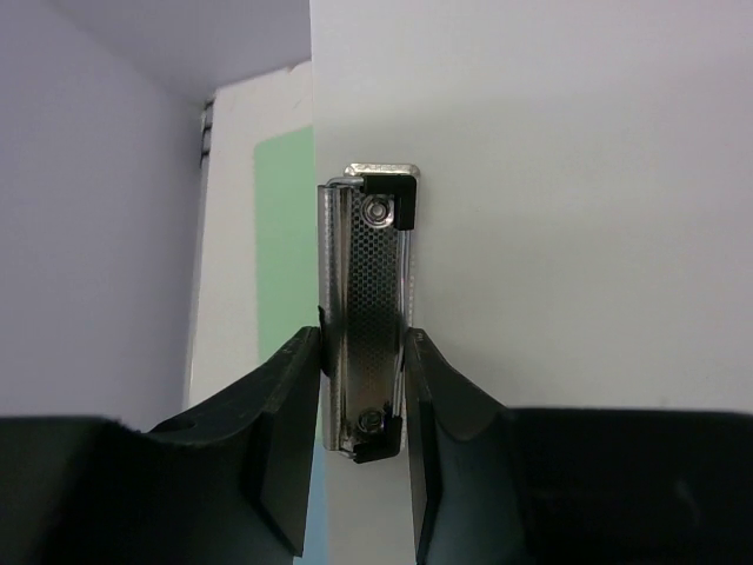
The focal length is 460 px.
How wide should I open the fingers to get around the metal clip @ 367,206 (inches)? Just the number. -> 1.1
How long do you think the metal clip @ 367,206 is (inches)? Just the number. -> 3.8
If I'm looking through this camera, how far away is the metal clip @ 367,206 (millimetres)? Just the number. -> 130
